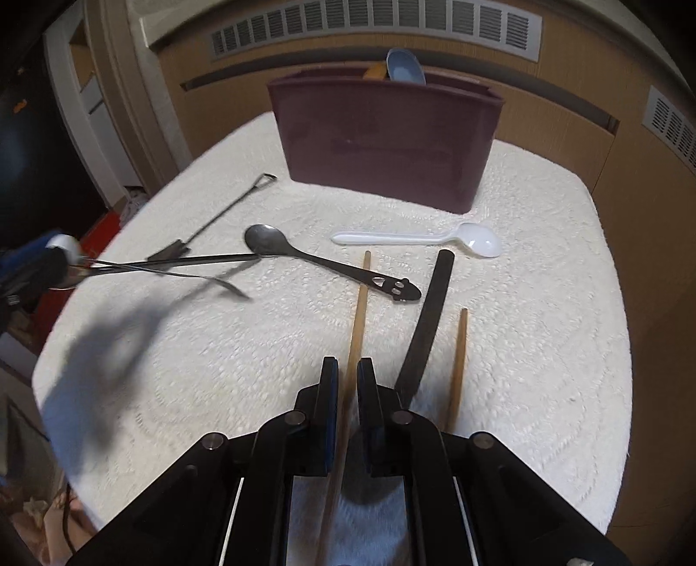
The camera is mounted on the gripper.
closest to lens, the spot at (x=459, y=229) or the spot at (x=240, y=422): the spot at (x=240, y=422)
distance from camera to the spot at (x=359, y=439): 4.6in
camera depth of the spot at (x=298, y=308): 6.4in
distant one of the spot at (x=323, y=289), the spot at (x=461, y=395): the spot at (x=323, y=289)
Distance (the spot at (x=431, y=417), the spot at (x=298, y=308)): 3.9in
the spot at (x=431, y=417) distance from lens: 4.8in
